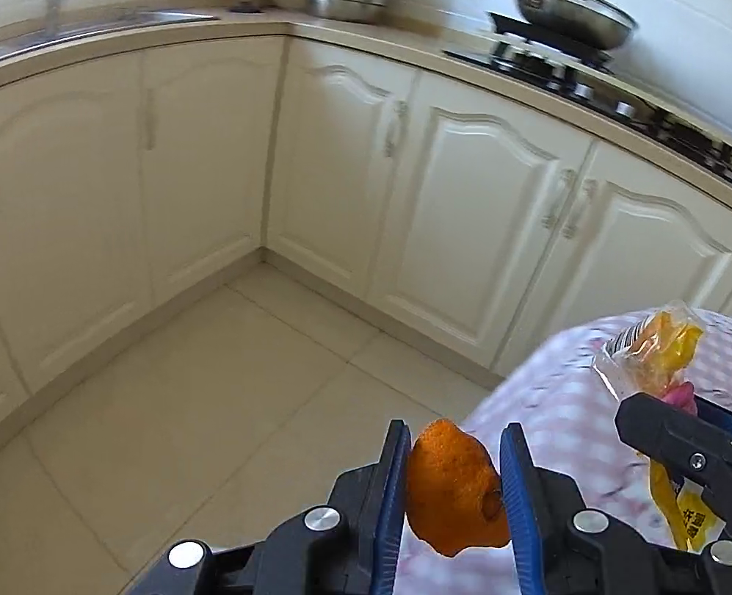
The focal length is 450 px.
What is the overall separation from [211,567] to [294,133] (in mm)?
1222

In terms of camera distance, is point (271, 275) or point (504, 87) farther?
point (271, 275)

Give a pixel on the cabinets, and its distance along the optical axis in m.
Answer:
(476, 212), 0.981 m

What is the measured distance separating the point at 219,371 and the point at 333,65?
0.807 m

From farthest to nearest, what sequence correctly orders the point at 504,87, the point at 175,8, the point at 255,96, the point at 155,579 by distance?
the point at 175,8 → the point at 255,96 → the point at 504,87 → the point at 155,579

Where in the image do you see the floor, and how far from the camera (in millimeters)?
[197,403], 1028 millimeters

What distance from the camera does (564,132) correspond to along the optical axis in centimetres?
78.6

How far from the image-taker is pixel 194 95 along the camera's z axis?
91.2 cm

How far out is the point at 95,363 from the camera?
101.0 cm

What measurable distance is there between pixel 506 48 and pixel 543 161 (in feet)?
1.396

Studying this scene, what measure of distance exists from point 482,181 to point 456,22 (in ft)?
2.523

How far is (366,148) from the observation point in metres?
1.070

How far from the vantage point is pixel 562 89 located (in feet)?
2.816

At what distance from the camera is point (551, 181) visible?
849mm

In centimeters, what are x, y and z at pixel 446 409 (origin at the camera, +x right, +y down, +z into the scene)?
(20.4, 28.9, 113.6)

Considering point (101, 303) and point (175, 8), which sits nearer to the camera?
point (101, 303)

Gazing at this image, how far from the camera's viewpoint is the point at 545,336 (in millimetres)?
1022

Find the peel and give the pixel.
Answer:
(454, 502)

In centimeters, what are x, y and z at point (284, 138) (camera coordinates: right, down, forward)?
(-23.9, -44.0, 120.4)

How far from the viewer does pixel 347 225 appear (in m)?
1.214
